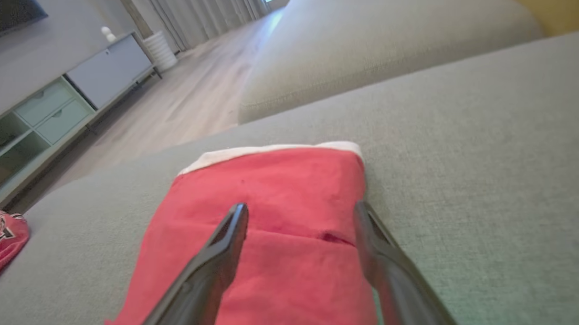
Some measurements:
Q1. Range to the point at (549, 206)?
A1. Approximately 127 millimetres.

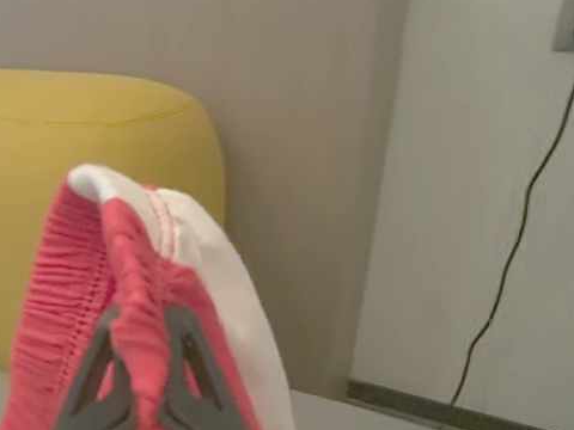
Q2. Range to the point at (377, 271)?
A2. Approximately 1164 millimetres.

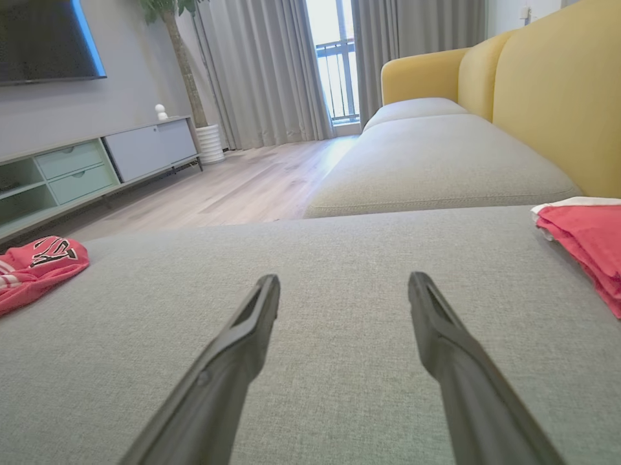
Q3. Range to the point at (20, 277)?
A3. Approximately 415 millimetres.

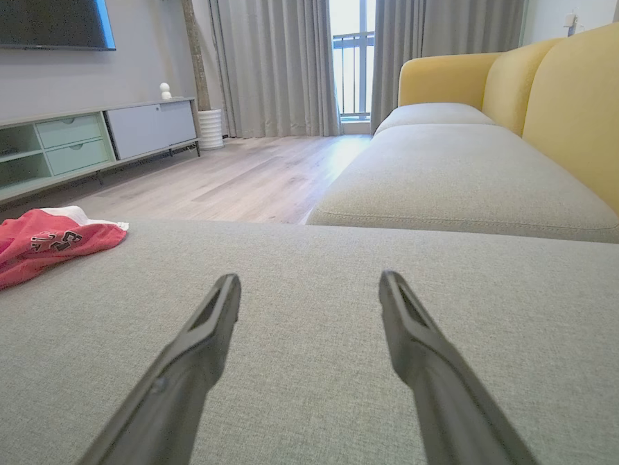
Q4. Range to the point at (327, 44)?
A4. Approximately 3576 millimetres.

